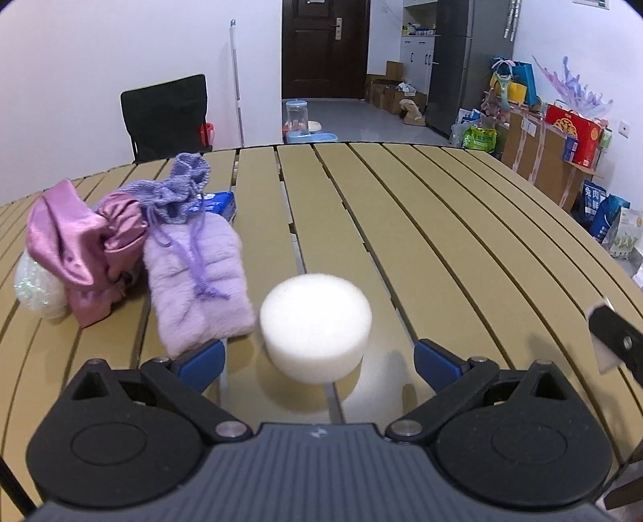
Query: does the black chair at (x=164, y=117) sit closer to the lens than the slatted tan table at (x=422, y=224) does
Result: no
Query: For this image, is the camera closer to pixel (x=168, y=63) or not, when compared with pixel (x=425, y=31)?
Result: yes
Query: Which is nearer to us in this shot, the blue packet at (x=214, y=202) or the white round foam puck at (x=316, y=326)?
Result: the white round foam puck
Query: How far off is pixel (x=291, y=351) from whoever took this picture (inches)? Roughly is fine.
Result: 6 inches
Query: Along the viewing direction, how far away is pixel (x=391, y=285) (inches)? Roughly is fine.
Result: 9 inches
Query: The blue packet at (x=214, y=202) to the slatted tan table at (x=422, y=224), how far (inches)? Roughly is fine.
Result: 8 inches
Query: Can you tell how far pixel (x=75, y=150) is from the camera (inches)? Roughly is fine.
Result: 49 inches
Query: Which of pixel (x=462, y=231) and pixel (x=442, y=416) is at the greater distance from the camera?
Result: pixel (x=462, y=231)
